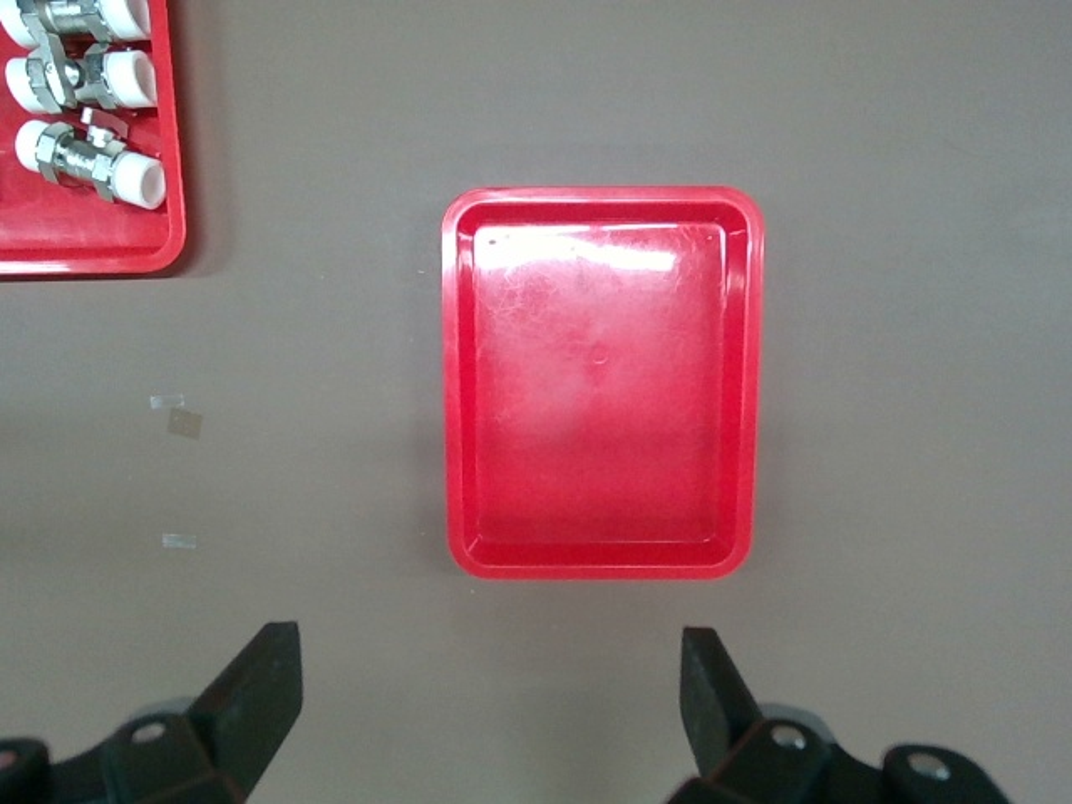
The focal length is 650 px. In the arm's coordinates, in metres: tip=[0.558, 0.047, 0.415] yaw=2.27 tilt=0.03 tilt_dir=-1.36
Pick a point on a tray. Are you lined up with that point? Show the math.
Tray: pixel (600, 305)
Spot straight below the gripper: (536, 424)
Offset right in the image ≈ 0.056 m
Offset up in the image ≈ 0.104 m
Image right, in the arm's axes = (cos(yaw), sin(yaw)) = (cos(2.27), sin(2.27)) = (-0.644, 0.765)
Image up, in the arm's axes = (-sin(yaw), cos(yaw)) = (-0.765, -0.644)
Move = offset right × image right + offset up × image up = 0.056 × (-0.644, 0.765) + 0.104 × (-0.765, -0.644) = (-0.116, -0.024) m
Target = tip + move = (0.558, 0.047) + (-0.116, -0.024) = (0.442, 0.023) m
Distance to move = √((-0.116)² + (-0.024)²) = 0.118 m
Lined up (within 0.02 m)? 0.118 ≥ 0.02, so no
